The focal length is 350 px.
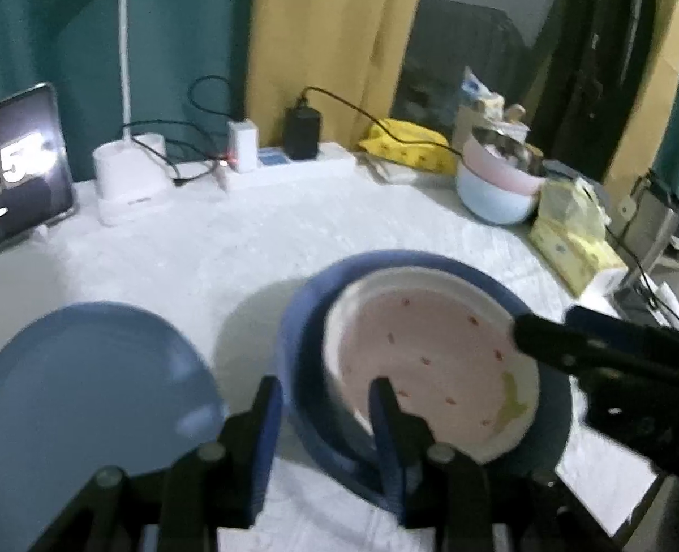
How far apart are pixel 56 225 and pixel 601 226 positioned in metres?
0.66

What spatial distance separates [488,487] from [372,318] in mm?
150

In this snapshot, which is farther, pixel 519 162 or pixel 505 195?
pixel 519 162

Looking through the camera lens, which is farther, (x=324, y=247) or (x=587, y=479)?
(x=324, y=247)

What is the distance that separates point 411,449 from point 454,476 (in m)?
0.01

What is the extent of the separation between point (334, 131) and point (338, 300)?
399 mm

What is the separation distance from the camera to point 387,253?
224mm

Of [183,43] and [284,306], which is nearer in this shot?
[284,306]

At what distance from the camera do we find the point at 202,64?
0.37 metres

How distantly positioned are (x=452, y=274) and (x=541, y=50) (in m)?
1.30

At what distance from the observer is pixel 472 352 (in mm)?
209

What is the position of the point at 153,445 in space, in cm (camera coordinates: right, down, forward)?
(-11.2, 10.1, 16.9)

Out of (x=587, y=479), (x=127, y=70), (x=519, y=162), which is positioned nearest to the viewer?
(x=587, y=479)

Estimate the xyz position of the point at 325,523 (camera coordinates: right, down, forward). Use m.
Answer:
(-0.006, 0.142, 0.163)

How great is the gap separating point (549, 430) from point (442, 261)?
5.05 inches

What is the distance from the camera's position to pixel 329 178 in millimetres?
469

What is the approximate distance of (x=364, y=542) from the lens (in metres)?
0.16

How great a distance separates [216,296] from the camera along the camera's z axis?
0.927 feet

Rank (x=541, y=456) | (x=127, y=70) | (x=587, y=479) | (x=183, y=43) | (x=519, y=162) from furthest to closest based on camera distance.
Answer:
(x=519, y=162) → (x=183, y=43) → (x=127, y=70) → (x=587, y=479) → (x=541, y=456)

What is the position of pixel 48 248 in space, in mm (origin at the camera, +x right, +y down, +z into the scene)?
(-322, -38, 285)

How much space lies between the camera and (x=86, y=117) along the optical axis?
322mm

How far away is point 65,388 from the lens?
17.4cm

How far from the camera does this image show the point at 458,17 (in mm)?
704
